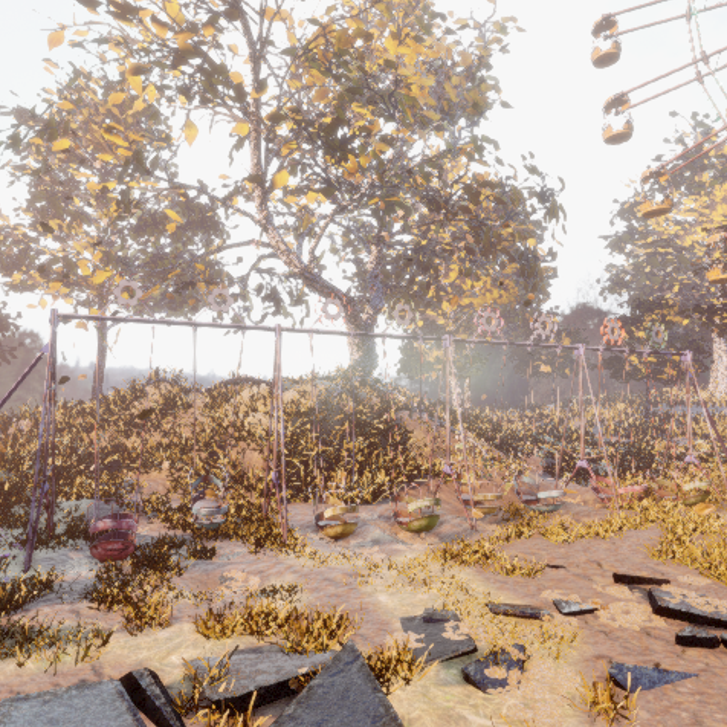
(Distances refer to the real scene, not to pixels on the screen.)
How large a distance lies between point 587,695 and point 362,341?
2693cm

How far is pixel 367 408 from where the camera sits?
79.2 feet

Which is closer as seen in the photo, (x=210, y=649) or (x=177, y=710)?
(x=177, y=710)

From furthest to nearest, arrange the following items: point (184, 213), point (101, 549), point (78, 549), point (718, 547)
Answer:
point (184, 213) → point (718, 547) → point (78, 549) → point (101, 549)

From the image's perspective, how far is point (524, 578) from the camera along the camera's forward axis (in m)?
11.3

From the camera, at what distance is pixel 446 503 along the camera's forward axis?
817 inches

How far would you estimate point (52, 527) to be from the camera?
1328cm

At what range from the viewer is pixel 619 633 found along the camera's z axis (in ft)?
28.9

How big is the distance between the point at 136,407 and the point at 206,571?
17217 millimetres

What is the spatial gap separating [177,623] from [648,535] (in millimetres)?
13639

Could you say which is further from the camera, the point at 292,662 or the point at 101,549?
the point at 101,549

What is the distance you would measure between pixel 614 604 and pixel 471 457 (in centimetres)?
1412

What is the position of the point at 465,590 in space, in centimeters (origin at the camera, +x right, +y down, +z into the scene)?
(210, 479, 1050)

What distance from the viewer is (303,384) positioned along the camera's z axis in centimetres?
2702

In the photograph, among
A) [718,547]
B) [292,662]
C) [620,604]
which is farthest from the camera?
[718,547]

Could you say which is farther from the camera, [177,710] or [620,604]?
[620,604]

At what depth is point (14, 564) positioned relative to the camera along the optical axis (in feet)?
36.5

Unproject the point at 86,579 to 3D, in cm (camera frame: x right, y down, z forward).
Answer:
(-613, 476, 1047)

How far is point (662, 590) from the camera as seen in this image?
1059 centimetres

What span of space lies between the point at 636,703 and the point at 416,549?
23.2 feet

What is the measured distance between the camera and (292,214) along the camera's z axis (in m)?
34.0

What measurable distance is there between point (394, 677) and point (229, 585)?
17.9 ft

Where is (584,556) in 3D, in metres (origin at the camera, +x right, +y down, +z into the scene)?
(5.65, 5.00, 13.02)
